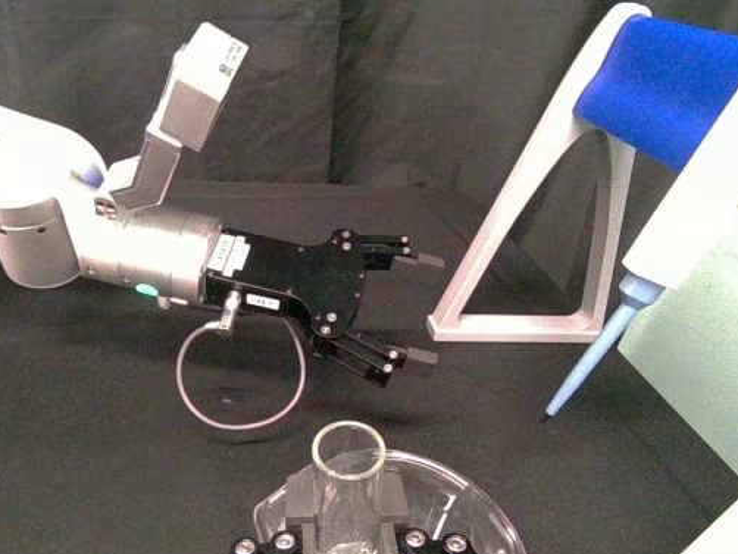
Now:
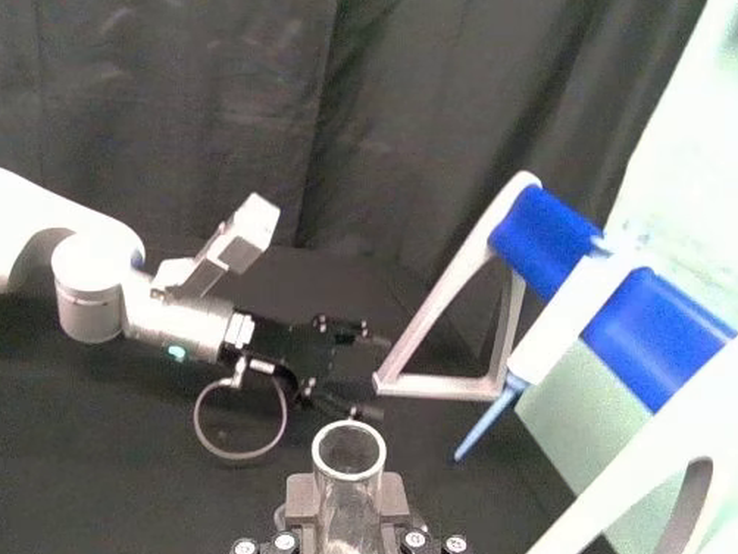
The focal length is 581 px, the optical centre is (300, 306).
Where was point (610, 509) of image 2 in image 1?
out of view
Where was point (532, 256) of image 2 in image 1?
[647, 107]
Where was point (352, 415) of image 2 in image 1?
[391, 359]
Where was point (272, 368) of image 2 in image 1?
[277, 303]
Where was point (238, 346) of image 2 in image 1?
[227, 273]
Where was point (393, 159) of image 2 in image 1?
[439, 61]
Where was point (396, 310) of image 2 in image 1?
[455, 243]
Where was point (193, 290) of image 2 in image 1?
[148, 194]
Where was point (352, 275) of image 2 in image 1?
[399, 208]
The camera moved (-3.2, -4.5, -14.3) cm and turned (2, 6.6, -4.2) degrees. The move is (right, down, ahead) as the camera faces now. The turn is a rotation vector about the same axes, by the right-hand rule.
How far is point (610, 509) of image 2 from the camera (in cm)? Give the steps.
In image 1: out of view, so can't triangulate
Depth by eye ≈ 37.0 cm
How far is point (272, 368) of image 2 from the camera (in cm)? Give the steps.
In image 1: (277, 303)
Lens distortion: small
Without the rotation = (277, 303) rotated by (-2, -6.6, 4.2) degrees = (209, 319)
Disparity in x = 209 - 272 = -63 px
Pixels from centre = 209 - 300 = -91 px
Depth = (focal length · move right - pixels from centre · move ahead) / disparity = (581 · (-3.2) - (-91) · (-14.3)) / (-63) = (-1859.2 - 1301.3) / (-63) = -3160.5 / (-63) = 50.2 cm
